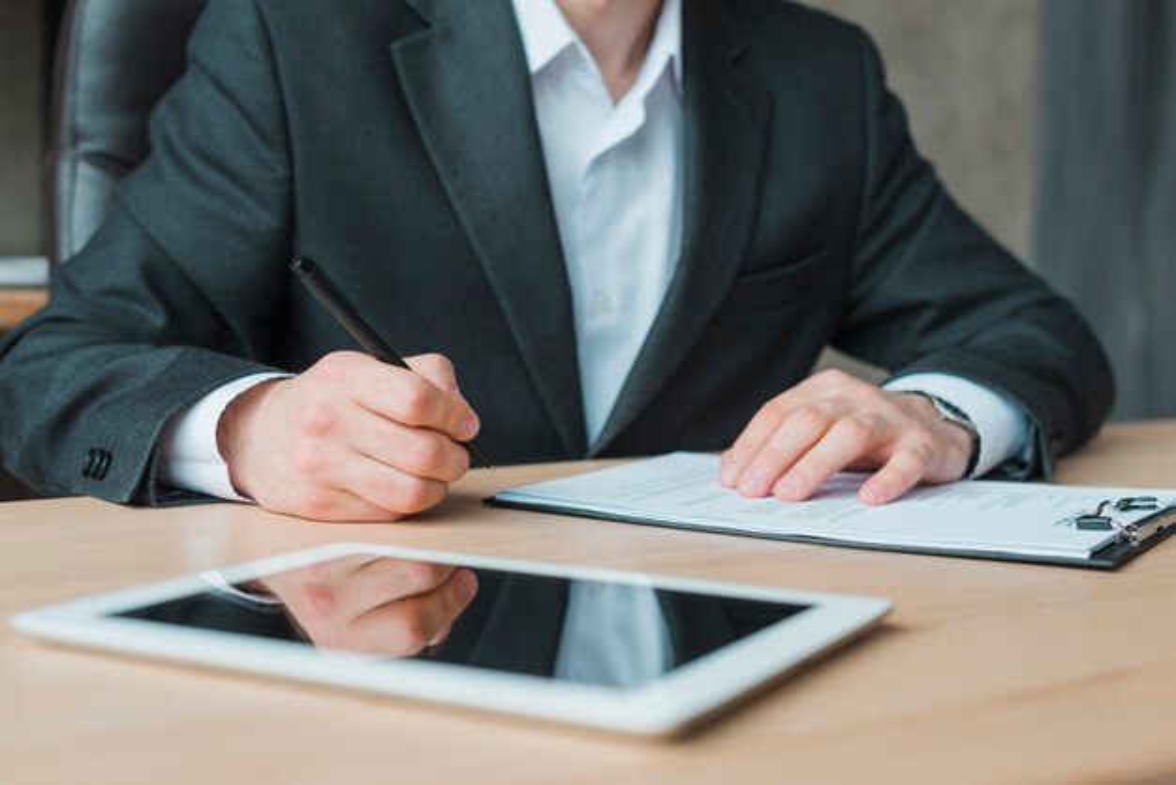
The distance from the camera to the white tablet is 74.7 cm.
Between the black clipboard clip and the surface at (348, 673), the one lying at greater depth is the black clipboard clip.
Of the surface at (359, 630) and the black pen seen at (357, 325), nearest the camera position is the surface at (359, 630).
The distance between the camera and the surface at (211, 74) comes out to 133.2 cm.
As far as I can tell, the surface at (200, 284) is 128.9 cm from the camera.
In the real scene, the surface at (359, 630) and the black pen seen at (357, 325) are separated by 24.8 cm, point to point.
